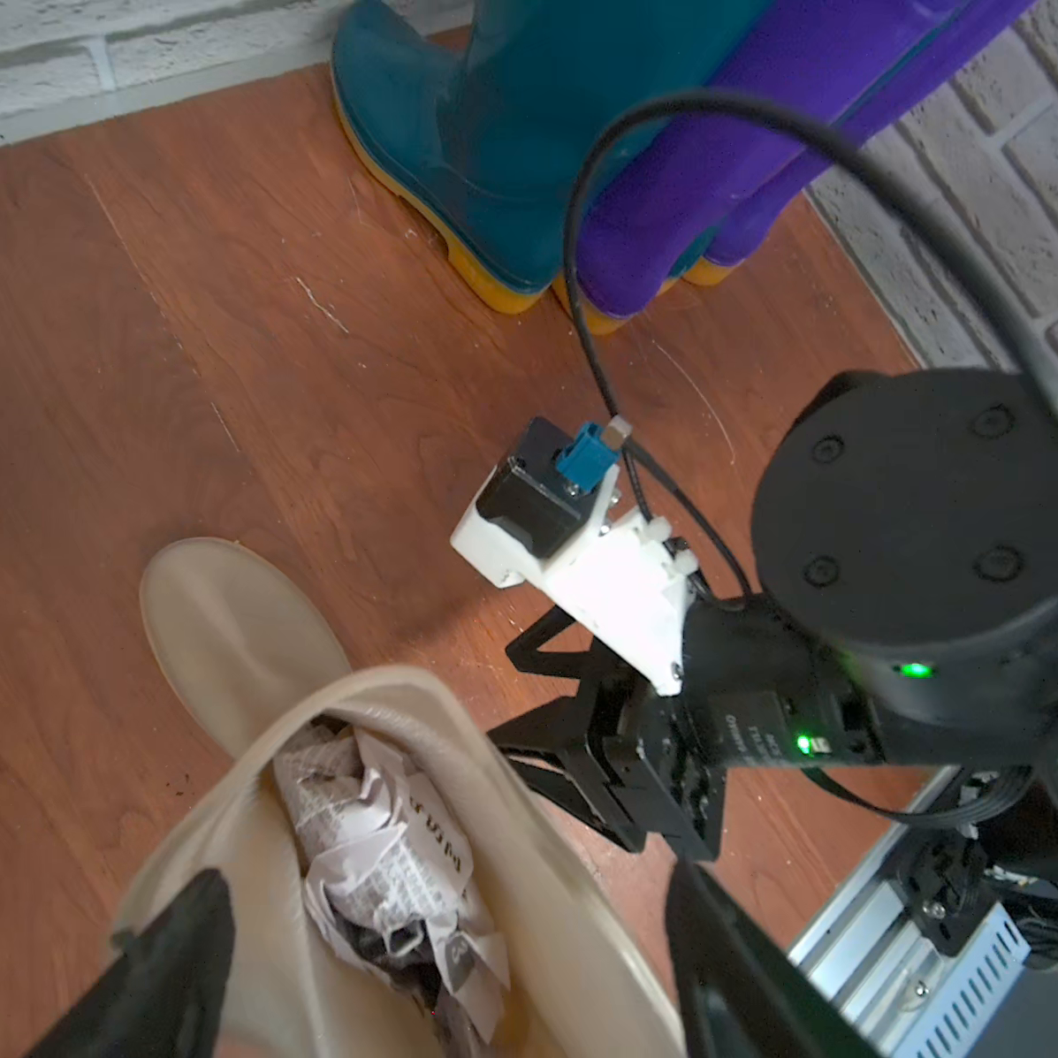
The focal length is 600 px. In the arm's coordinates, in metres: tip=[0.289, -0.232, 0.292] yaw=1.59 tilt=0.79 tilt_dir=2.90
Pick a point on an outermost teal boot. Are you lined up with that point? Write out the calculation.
Outermost teal boot: pixel (475, 126)
Spot straight below the gripper: (338, 775)
Offset right in the picture ~ 0.061 m
Offset up in the picture ~ 0.366 m
Picture right, in the arm's axes = (cos(yaw), sin(yaw)) = (cos(1.59), sin(1.59)) = (-0.019, 1.000)
Picture up, in the arm's axes = (-sin(yaw), cos(yaw)) = (-1.000, -0.019)
Move = offset right * picture right + offset up * picture up = 0.061 * (-0.019, 1.000) + 0.366 * (-1.000, -0.019) = (-0.367, 0.054) m
Target = tip + move = (0.289, -0.232) + (-0.367, 0.054) = (-0.078, -0.178) m
Length of the move = sqrt((-0.367)**2 + 0.054**2) = 0.371 m
Lined up (within 0.02 m)? 0.371 >= 0.02, so no
